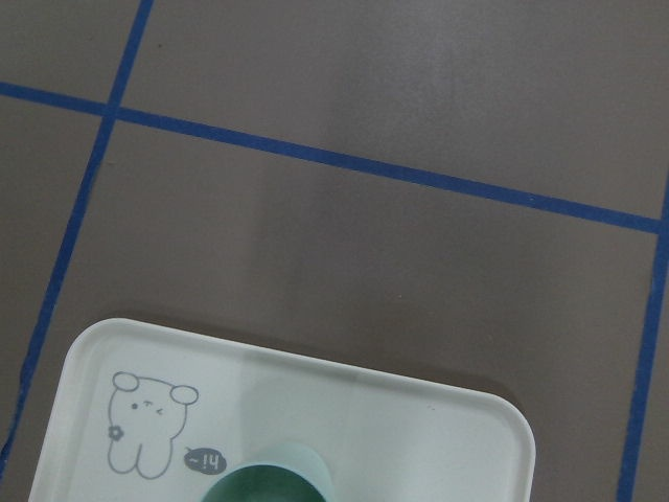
**Question:** Please tell me the depth of point [668, 278] as seen from the camera.
**Answer:** It's 0.326 m away.

**Question:** how far away is point [77, 81] from the camera in this shot
**Answer:** 0.358 m or so.

**Question:** Could you estimate how far point [576, 20] is from the camera?
**Answer:** The depth is 0.350 m.

